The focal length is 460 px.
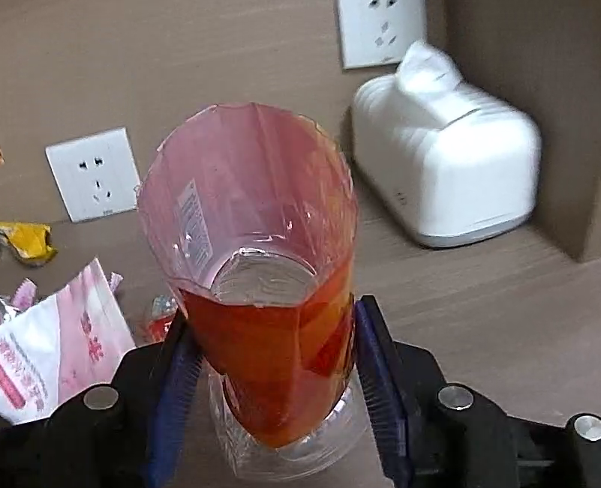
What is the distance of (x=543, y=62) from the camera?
278 mm

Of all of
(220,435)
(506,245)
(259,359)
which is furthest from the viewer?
(506,245)

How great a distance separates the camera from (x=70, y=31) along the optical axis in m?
0.337

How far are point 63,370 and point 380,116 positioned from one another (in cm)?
28.9

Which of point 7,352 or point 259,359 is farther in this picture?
point 7,352

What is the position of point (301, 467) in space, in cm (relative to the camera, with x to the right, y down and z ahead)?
(0.1, 11.0, 20.8)

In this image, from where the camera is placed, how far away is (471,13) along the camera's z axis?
34.9 cm

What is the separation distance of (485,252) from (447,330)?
83 millimetres

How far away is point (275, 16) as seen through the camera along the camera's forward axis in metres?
0.370

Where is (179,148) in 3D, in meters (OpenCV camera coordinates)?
(-0.028, -0.022, 0.103)

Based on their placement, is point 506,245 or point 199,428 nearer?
point 199,428

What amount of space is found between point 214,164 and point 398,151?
0.802ft

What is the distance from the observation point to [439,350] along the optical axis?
25.9 cm

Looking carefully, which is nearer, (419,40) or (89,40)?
(89,40)

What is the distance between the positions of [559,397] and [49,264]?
408 mm

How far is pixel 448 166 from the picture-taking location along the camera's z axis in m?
0.292

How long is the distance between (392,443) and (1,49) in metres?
0.437

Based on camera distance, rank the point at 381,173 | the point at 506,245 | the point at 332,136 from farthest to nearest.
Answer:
the point at 332,136 > the point at 381,173 > the point at 506,245

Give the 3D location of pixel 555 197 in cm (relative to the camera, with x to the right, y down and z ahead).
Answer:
(19.2, -3.1, 30.8)

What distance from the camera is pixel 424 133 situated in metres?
0.298

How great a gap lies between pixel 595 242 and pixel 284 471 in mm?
258

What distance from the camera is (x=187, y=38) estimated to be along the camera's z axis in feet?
1.197

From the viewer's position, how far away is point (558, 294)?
277 millimetres
